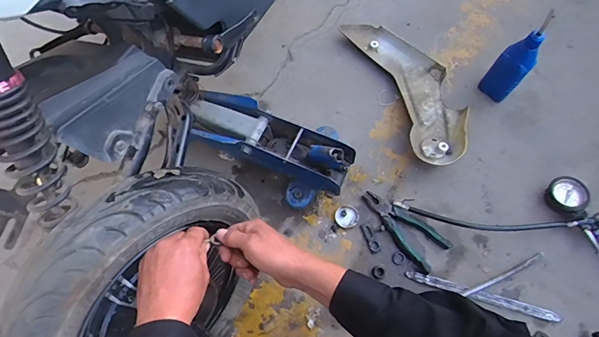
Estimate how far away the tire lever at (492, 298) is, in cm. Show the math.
Edges: (404, 274), (561, 319)
Real size across the view ≈ 31.3 cm
Size in pixels = √((561 - 404)² + (319 - 274)²) = 163 px
Focal length ≈ 380 px
Distance = focal length · real size / size in pixels = 380 · 31.3 / 163 = 73.0 cm
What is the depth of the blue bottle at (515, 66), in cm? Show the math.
Edges: (543, 34), (489, 97)
Real size across the view ≈ 18.2 cm
Size in pixels = √((543 - 489)² + (97 - 34)²) = 83 px
Distance = focal length · real size / size in pixels = 380 · 18.2 / 83 = 83.3 cm
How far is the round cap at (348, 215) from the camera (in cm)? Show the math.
Edges: (334, 217), (359, 217)
Real size across the view ≈ 5.2 cm
Size in pixels = 359 - 334 = 25 px
Distance = focal length · real size / size in pixels = 380 · 5.2 / 25 = 79.0 cm
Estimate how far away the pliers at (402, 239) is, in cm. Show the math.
Edges: (366, 191), (428, 273)
Real size across the view ≈ 21.1 cm
Size in pixels = √((428 - 366)² + (273 - 191)²) = 103 px
Distance = focal length · real size / size in pixels = 380 · 21.1 / 103 = 77.8 cm
